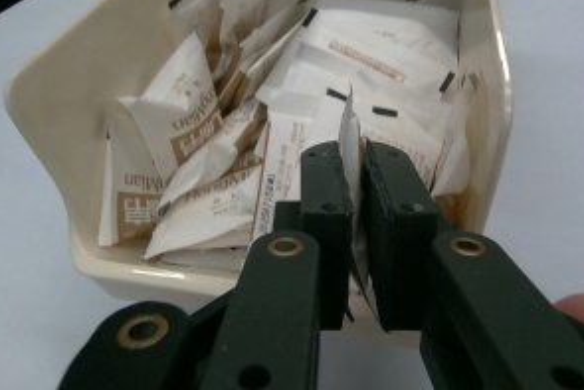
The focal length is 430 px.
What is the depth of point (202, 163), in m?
0.17
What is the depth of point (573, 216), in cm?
19.9
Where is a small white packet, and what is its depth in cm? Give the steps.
Pixel: (212, 157)
Opposite edges: (161, 212), (262, 107)
Size in pixels = sqrt((262 - 161)^2 + (212 - 107)^2) = 146 px
Physical size ≈ 6.1 cm
Depth = focal length * physical size / size in pixels = 430 * 6.1 / 146 = 18.0 cm
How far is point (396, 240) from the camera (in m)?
0.08
